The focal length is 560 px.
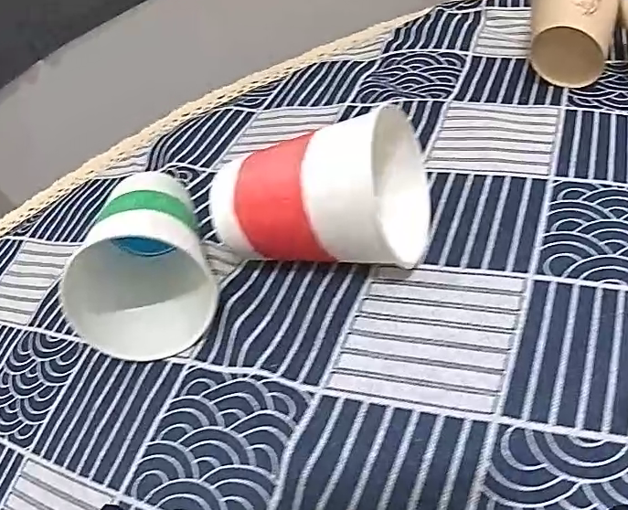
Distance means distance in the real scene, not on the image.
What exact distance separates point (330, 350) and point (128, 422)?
105 mm

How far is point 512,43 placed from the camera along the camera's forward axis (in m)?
0.397

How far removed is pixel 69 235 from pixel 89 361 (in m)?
0.144

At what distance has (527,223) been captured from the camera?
0.266 m

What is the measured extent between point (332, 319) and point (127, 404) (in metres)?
0.111

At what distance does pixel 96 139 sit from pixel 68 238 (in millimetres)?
717

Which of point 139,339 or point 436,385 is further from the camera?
point 139,339

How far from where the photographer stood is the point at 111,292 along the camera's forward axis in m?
0.284

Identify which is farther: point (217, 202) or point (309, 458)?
point (217, 202)

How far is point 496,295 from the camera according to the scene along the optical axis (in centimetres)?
24.0

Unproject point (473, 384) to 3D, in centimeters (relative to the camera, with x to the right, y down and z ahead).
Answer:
(6.4, 5.1, 21.3)

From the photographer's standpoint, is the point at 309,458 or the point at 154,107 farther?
the point at 154,107

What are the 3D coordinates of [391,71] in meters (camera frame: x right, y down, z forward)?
(0.057, -0.143, 0.417)

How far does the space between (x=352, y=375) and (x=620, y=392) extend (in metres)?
0.112

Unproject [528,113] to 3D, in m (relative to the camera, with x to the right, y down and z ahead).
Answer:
(0.132, -0.093, 0.331)

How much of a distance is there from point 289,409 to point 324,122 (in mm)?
225

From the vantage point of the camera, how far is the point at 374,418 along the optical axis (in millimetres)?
217

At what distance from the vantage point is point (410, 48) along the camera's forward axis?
16.73 inches

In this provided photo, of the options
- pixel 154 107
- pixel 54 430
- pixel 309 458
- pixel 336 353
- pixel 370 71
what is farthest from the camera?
pixel 154 107

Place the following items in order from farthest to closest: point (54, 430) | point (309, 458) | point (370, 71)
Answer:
point (370, 71) > point (54, 430) > point (309, 458)

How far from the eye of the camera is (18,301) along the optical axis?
0.366 m

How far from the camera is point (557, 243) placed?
251 mm

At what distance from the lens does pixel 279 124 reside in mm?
408
